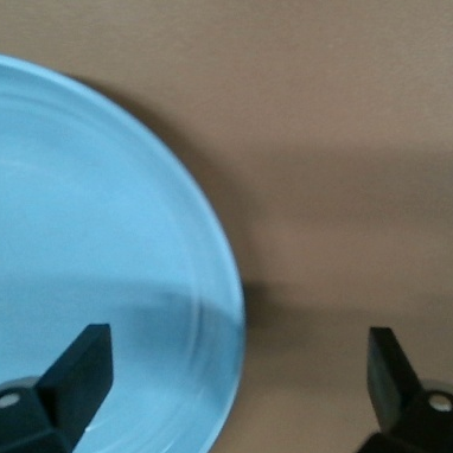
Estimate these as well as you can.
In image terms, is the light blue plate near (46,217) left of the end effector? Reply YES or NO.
YES.

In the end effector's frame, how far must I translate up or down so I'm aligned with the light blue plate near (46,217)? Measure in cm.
Up: 4.1 cm.

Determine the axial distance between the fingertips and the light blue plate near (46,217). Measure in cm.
1.5 cm.

